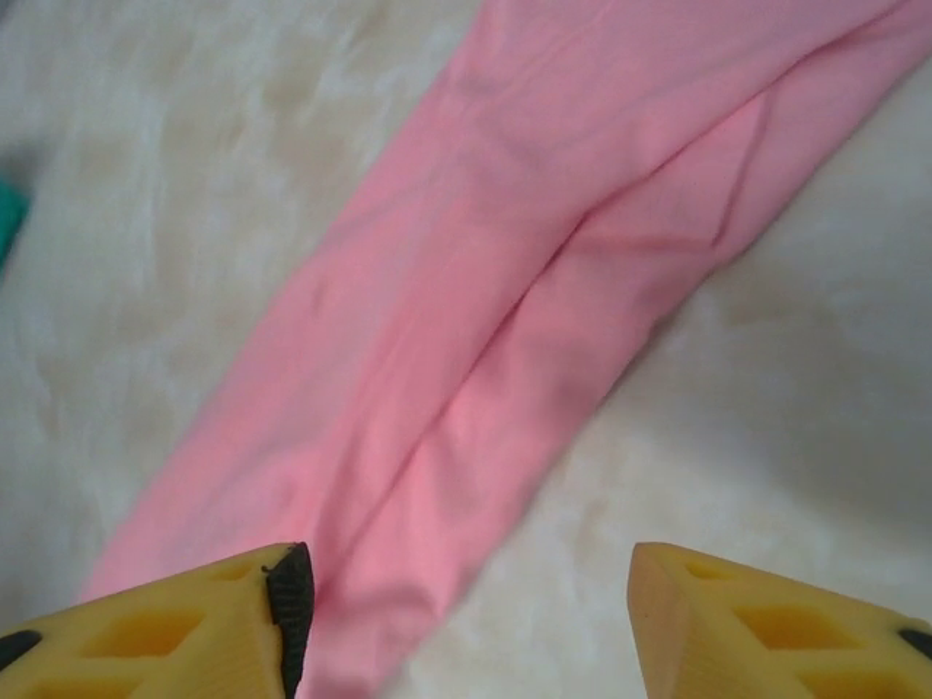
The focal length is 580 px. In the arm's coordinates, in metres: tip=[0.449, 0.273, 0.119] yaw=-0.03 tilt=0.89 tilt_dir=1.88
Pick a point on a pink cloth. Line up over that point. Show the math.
Pink cloth: at (600, 149)
Where the gripper would land: (590, 574)
Error right in the picture ≈ 0.019 m
Error up in the picture ≈ 0.160 m
Picture right, in the arm's axes = (cos(yaw), sin(yaw)) = (cos(-0.03), sin(-0.03)) = (1.000, -0.030)
Picture up, in the arm's axes = (-sin(yaw), cos(yaw)) = (0.030, 1.000)
Move = error right × picture right + error up × picture up = 0.019 × (1.000, -0.030) + 0.160 × (0.030, 1.000) = (0.024, 0.159) m
Target = tip + move = (0.449, 0.273) + (0.024, 0.159) = (0.473, 0.432) m
Distance to move = √(0.024² + 0.159²) = 0.161 m
Lined up already (within 0.02 m)? 0.161 ≥ 0.02, so no
